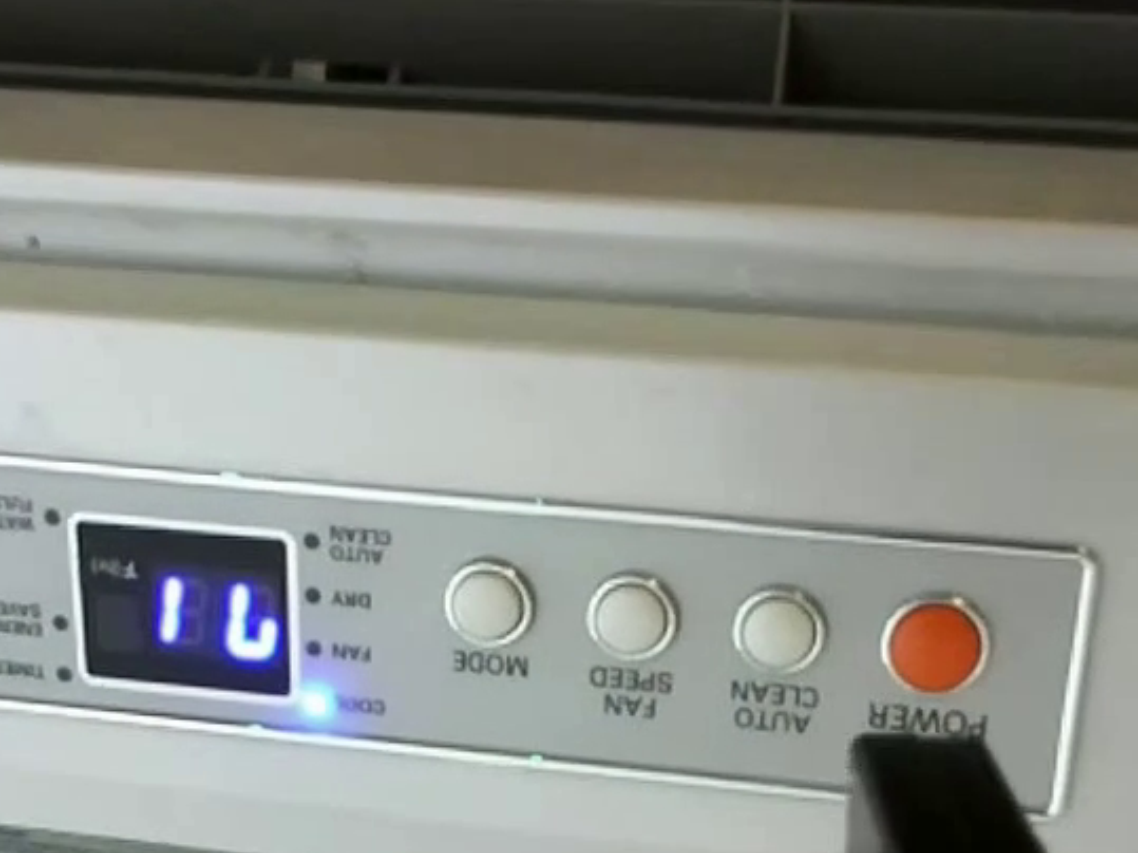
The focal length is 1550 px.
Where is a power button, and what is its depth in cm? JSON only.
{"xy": [936, 645], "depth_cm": 26.3}
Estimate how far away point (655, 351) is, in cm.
25.6
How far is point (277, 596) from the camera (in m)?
0.277
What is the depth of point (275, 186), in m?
0.264
